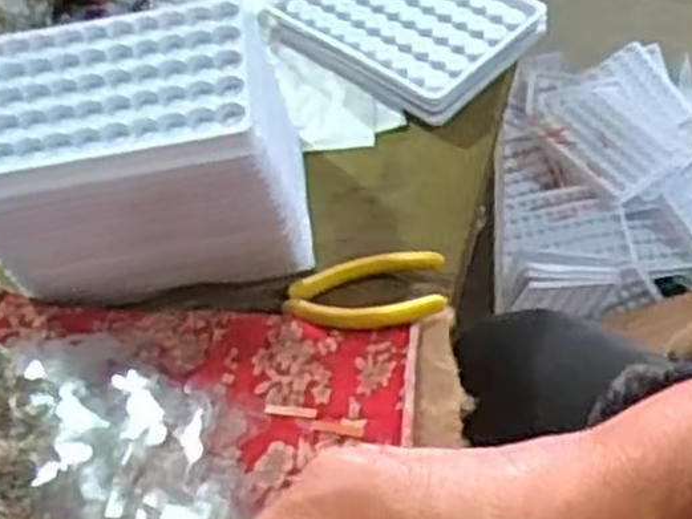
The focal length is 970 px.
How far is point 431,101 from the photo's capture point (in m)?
0.478

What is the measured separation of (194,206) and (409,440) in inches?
5.05

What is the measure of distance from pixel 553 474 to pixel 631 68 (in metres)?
0.813

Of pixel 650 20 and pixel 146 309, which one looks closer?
pixel 146 309

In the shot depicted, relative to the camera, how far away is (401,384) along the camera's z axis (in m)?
0.389

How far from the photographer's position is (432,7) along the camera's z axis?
52.4 centimetres

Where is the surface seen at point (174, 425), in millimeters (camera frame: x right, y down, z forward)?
(-69, 67, 393)

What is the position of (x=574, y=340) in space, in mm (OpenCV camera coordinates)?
(114, 40, 479)

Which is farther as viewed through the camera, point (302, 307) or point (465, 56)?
point (465, 56)

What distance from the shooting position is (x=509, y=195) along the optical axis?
3.119 feet

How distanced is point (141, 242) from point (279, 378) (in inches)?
3.30

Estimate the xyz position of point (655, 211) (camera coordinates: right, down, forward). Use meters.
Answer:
(0.294, -0.045, 0.911)

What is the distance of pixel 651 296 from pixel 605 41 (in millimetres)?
786

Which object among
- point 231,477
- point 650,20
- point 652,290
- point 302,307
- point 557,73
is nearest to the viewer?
point 231,477

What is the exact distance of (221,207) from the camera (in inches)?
15.76

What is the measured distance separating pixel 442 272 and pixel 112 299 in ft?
0.493

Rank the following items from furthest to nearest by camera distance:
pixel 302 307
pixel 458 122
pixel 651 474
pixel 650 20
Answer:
pixel 650 20, pixel 458 122, pixel 302 307, pixel 651 474

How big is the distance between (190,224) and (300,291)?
0.197 ft

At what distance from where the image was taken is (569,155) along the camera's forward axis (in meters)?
0.935

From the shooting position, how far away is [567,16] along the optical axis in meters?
1.569

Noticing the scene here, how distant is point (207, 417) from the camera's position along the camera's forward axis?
1.295 feet

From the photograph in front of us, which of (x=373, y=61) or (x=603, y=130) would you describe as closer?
(x=373, y=61)

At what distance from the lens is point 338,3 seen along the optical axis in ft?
1.749
